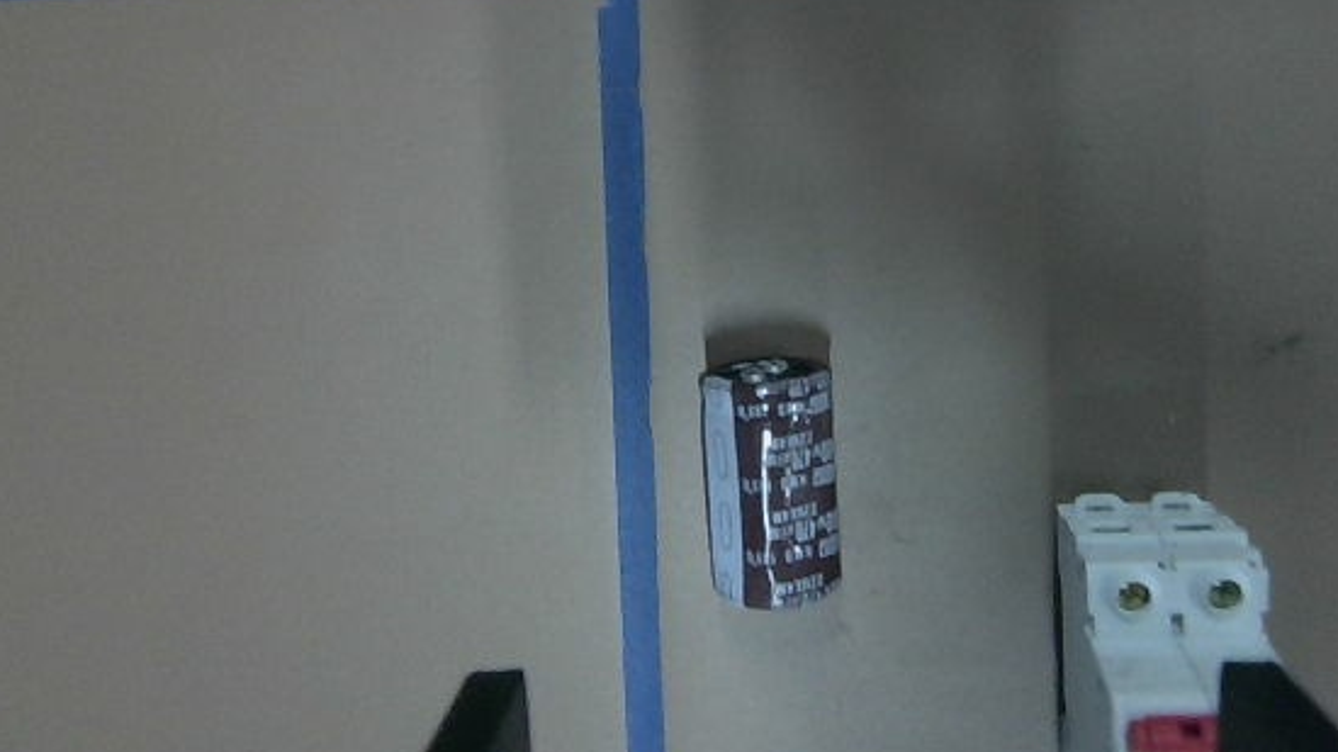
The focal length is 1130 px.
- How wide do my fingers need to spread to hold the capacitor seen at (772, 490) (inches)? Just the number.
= 1.1
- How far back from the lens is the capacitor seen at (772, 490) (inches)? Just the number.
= 9.6
